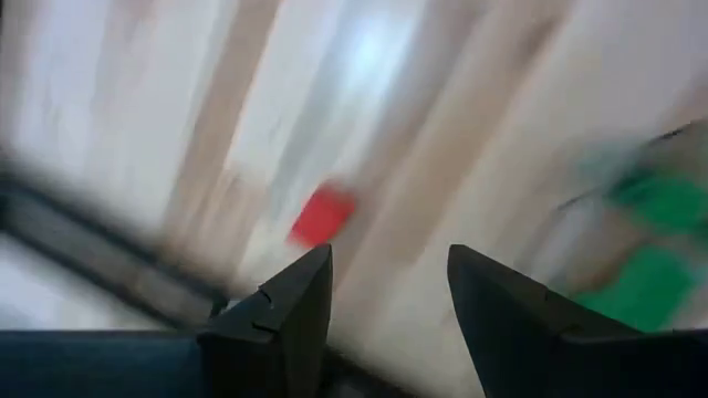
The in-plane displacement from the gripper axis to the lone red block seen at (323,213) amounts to 3.7cm left and 4.7cm down.
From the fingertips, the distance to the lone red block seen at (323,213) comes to 17.1cm.
